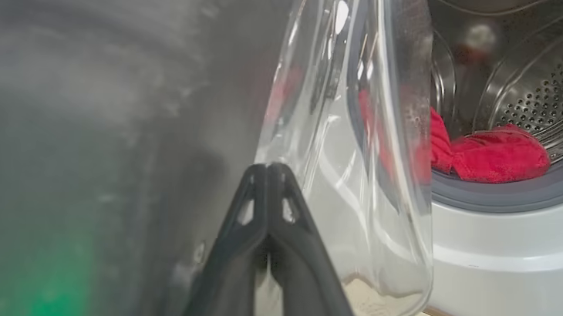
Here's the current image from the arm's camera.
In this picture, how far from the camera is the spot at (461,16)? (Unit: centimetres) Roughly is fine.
65 cm
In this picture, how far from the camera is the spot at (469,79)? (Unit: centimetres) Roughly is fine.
70 cm
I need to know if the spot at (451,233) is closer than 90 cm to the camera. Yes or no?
yes
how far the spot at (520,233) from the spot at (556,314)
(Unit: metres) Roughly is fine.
0.11 m
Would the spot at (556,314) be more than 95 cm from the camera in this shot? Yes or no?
no
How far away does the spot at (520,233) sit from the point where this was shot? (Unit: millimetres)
488 mm
